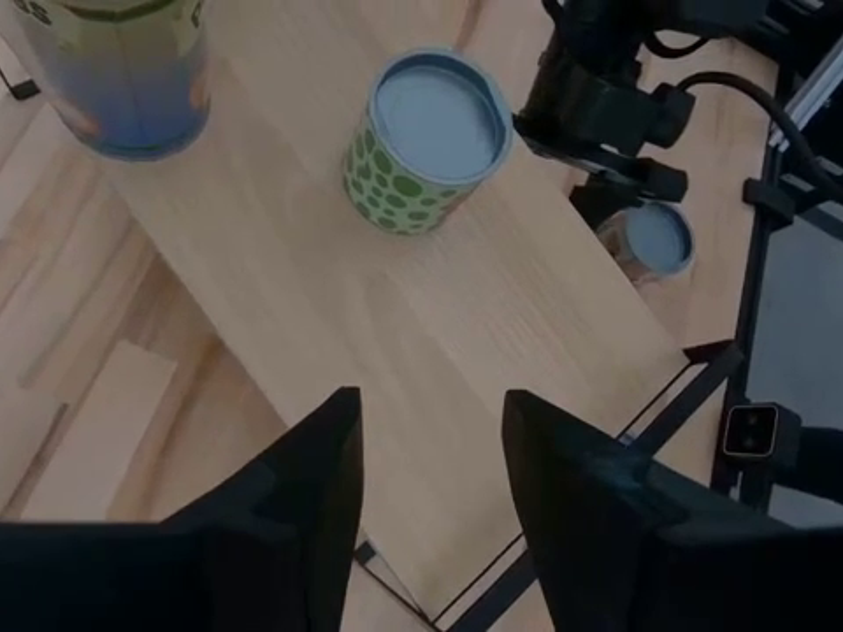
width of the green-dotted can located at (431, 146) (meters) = 0.057
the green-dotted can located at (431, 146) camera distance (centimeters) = 24.0
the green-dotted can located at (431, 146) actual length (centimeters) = 8.3
